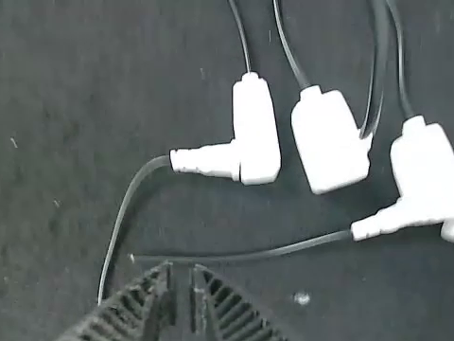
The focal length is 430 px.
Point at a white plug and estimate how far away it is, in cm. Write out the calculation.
Position in the image: (333, 152)
Edge pixels: (315, 86), (348, 185)
Apparent size = √((348 - 315)² + (185 - 86)²) = 104 px
True size ≈ 5.9 cm
Distance from the camera = focal length × true size / apparent size = 430 × 5.9 / 104 = 24.4 cm
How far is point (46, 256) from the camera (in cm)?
25.5
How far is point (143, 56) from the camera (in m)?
0.257
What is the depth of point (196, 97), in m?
0.255
